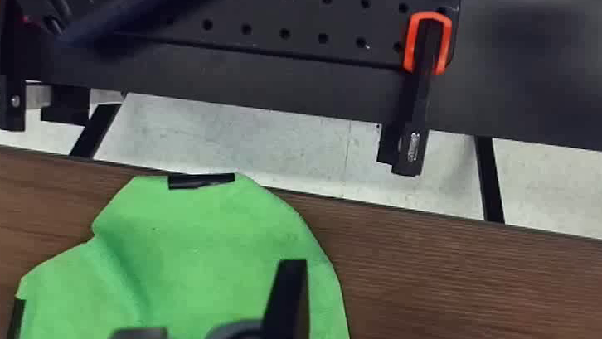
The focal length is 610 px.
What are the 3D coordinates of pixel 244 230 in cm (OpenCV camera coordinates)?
(-4.2, 4.6, 46.9)

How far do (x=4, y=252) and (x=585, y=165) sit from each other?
0.98 m

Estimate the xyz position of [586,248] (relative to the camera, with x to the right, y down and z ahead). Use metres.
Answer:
(0.231, 0.063, 0.467)

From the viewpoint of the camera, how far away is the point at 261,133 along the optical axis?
113.0cm

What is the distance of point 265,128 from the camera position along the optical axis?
1.13 metres

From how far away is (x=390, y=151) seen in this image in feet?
1.52

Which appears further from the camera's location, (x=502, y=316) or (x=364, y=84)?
(x=502, y=316)

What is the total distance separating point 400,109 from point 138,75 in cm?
18.7

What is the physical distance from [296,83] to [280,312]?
0.33m

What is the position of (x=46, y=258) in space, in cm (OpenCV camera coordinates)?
(-19.5, 7.0, 49.4)

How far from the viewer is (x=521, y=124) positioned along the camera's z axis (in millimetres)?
440

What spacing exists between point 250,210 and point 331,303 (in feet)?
0.32

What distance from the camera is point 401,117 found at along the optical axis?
0.43m

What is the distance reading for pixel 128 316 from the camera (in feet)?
1.59

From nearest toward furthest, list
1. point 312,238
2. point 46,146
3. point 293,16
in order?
point 293,16 → point 312,238 → point 46,146

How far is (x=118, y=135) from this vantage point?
1156 mm

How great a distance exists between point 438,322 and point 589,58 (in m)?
0.24

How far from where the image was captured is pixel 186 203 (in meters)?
0.47

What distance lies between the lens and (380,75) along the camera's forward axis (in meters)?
0.43

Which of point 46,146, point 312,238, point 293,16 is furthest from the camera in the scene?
point 46,146

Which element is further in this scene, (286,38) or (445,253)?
(445,253)

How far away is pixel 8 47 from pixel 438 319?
371mm

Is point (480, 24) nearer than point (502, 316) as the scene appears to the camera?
Yes
